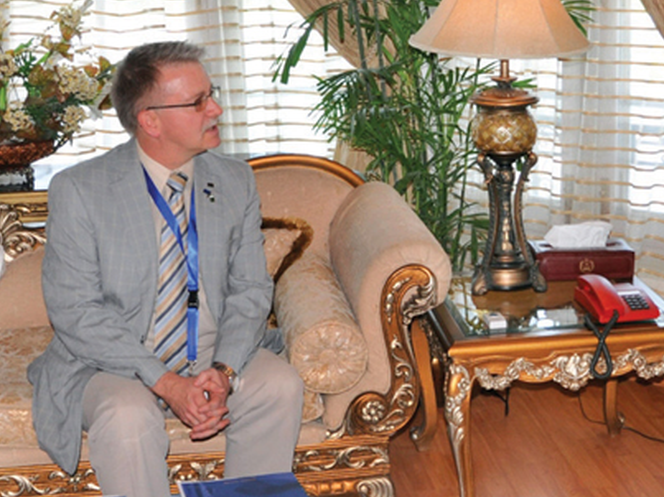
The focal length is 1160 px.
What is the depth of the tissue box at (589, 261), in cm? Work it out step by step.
Edges: (535, 259), (635, 259)
True span across the line of sight ≈ 28.7 cm
Span in the image = 635 − 535 = 100 px
Distance = focal length × true span / span in the image = 1160 × 28.7 / 100 = 332.9 cm
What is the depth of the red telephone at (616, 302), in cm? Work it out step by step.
Edges: (574, 292), (659, 315)
True span across the line of sight ≈ 23.4 cm
Span in the image = √((659 − 574)² + (315 − 292)²) = 88 px
Distance = focal length × true span / span in the image = 1160 × 23.4 / 88 = 308.5 cm
